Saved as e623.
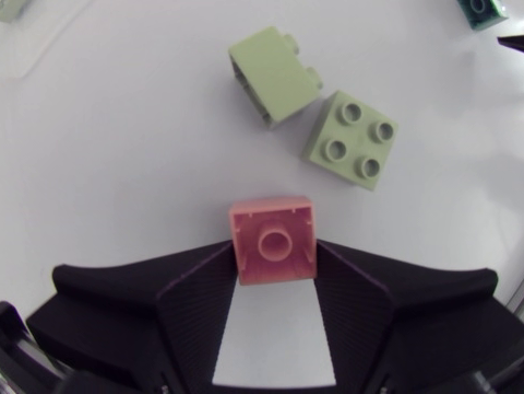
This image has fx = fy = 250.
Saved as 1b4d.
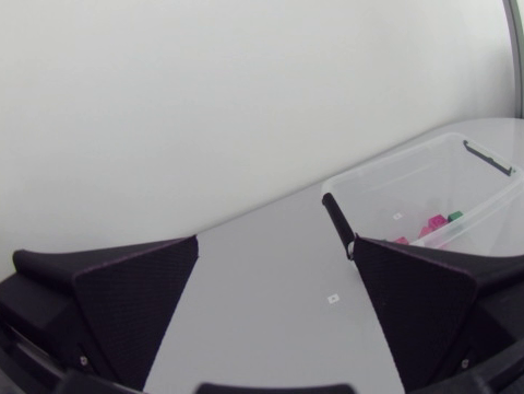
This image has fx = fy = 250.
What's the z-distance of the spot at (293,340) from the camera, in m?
0.356 metres
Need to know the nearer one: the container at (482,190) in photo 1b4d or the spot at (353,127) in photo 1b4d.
the container at (482,190) in photo 1b4d
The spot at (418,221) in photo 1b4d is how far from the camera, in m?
0.408 metres
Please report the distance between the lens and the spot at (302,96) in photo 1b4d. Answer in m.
0.600 metres
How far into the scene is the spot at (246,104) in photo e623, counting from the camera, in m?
0.106 metres
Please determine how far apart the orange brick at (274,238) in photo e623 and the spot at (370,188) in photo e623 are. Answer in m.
0.043 metres
